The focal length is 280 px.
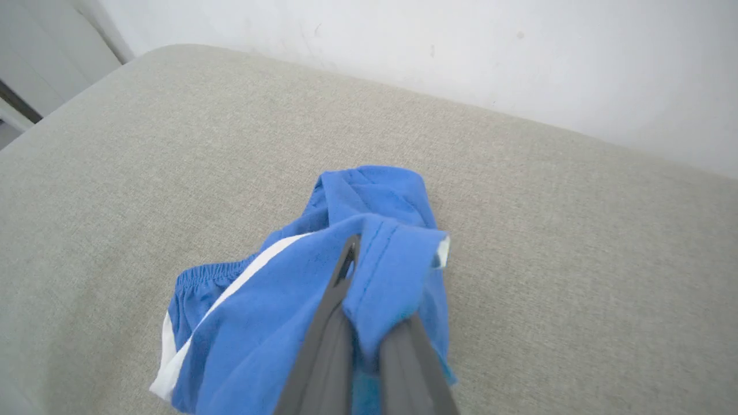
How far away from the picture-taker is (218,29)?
2.136ft

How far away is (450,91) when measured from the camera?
515 millimetres

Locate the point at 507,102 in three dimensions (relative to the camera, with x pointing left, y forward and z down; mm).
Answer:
(-238, 481, -177)

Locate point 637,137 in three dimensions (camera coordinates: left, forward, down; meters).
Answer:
(-0.419, 0.424, -0.106)

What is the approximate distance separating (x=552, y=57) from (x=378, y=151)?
309mm

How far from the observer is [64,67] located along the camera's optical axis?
2.531ft

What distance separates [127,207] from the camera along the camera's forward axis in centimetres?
27.6

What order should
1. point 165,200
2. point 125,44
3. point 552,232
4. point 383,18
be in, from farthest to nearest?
1. point 125,44
2. point 383,18
3. point 165,200
4. point 552,232

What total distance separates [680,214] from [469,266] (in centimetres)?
22.2

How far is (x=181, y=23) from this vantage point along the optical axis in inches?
27.25

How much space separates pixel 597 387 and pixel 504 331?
66 millimetres

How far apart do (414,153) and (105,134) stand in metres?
0.386

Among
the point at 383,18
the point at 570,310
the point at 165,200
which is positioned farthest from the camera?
the point at 383,18

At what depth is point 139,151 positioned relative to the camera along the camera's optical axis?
32.2 cm

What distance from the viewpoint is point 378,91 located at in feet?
1.274

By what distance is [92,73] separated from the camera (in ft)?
2.797

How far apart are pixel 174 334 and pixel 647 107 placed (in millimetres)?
612

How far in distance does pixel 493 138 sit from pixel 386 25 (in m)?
0.292

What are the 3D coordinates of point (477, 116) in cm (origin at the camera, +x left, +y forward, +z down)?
(-13.6, 35.3, -11.1)

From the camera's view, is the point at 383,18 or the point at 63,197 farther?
the point at 383,18

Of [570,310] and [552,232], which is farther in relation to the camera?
[552,232]

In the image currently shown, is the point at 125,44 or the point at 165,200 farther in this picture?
the point at 125,44

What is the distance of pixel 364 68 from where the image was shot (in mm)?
558
